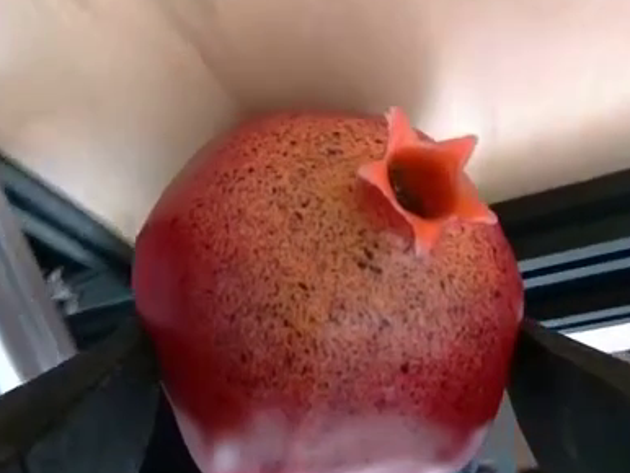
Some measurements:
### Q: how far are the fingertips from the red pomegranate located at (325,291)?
Approx. 3.0 cm

